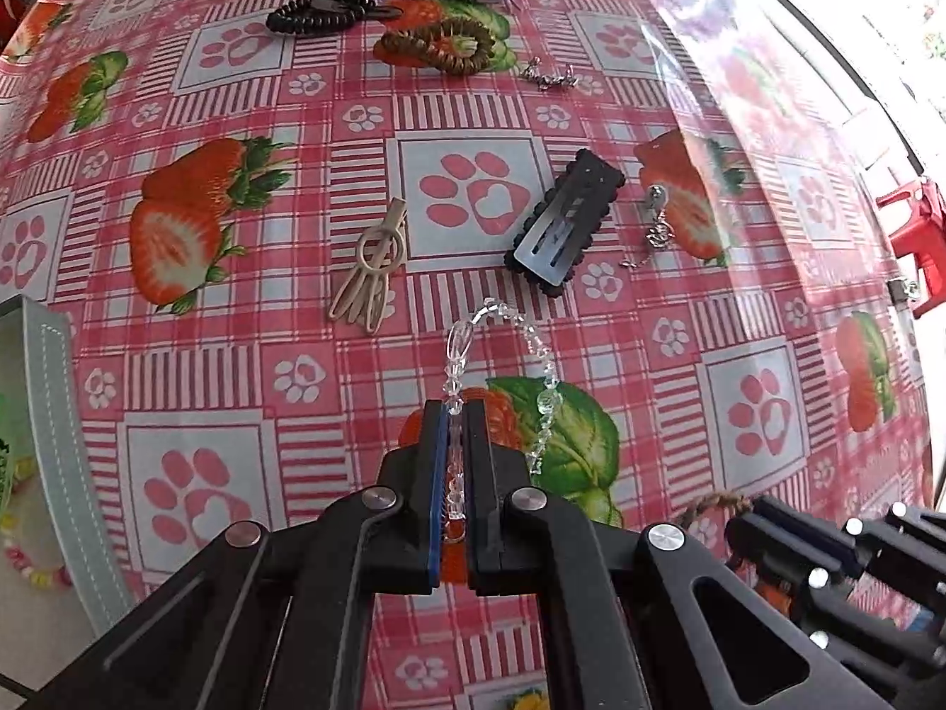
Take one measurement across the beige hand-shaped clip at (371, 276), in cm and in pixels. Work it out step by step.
True size ≈ 5.3 cm
Edges: (352, 322), (404, 202)
Size in pixels = √((404 − 352)² + (322 − 202)²) = 131 px
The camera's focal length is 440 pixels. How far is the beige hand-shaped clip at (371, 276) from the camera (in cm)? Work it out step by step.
Depth = focal length × true size ÷ size in pixels = 440 × 5.3 ÷ 131 = 17.8 cm
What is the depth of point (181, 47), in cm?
20.5
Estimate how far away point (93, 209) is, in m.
0.17
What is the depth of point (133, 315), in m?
0.15
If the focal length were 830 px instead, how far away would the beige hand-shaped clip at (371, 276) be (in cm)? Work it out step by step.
Depth = focal length × true size ÷ size in pixels = 830 × 5.3 ÷ 131 = 33.6 cm
